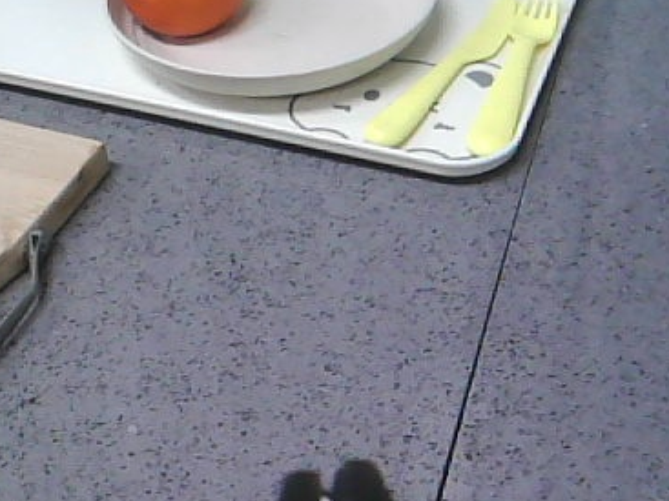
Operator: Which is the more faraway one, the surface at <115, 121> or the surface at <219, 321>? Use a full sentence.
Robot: Of the surface at <115, 121> and the surface at <219, 321>, the one farther from the camera is the surface at <115, 121>.
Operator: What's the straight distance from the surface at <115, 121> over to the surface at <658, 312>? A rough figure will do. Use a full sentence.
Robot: The direct distance between the surface at <115, 121> and the surface at <658, 312> works out to 30 centimetres.
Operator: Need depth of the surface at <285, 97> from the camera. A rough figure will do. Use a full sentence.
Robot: The scene depth at the surface at <285, 97> is 50 centimetres.
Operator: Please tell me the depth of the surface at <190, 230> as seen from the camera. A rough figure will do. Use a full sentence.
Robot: The surface at <190, 230> sits 43 centimetres from the camera.
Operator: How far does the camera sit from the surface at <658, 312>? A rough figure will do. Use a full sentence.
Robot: Measured from the camera, the surface at <658, 312> is 38 centimetres away.
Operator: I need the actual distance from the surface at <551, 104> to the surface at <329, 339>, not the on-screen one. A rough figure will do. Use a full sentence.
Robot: In the real scene, the surface at <551, 104> and the surface at <329, 339> are separated by 21 centimetres, point to point.
